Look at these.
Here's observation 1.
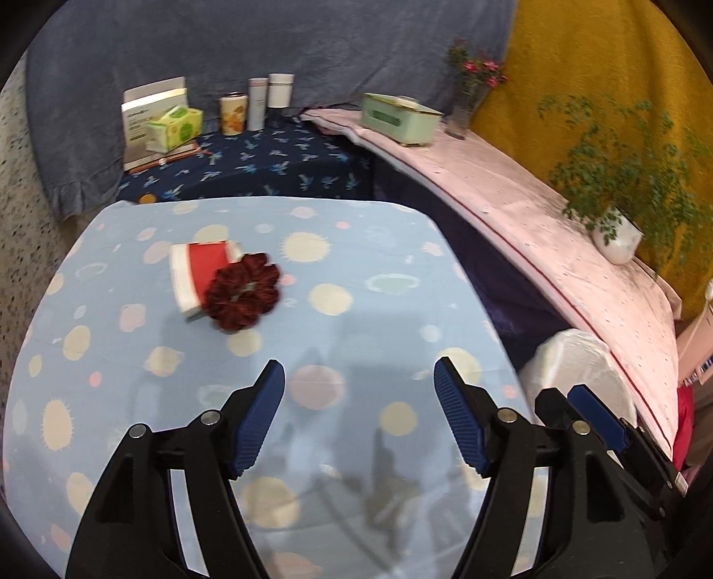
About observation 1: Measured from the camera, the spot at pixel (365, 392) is 24.0 centimetres away.
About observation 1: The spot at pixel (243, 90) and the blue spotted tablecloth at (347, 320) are 85.6 centimetres apart.
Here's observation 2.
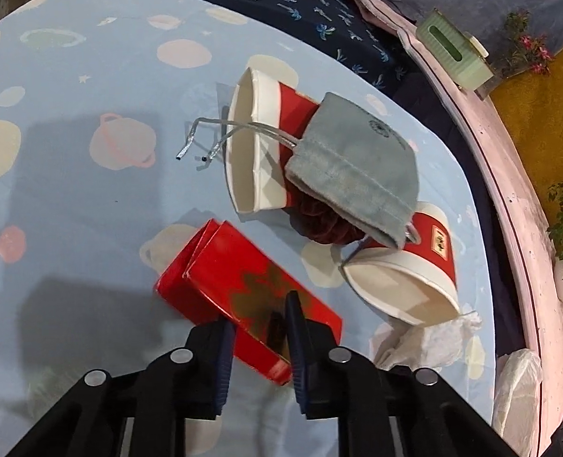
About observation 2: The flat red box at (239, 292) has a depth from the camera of 11.4 centimetres.
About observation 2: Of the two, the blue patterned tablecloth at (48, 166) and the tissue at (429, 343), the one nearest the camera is the blue patterned tablecloth.
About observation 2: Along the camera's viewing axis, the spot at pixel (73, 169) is 12.6 centimetres out.
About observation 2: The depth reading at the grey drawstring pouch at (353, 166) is 13.6 centimetres.
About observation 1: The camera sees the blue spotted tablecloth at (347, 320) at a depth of 29.1 centimetres.
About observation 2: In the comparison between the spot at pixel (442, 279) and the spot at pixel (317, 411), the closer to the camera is the spot at pixel (317, 411).
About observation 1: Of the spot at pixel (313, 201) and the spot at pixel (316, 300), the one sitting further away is the spot at pixel (313, 201).
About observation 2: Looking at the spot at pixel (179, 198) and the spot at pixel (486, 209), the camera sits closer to the spot at pixel (179, 198).
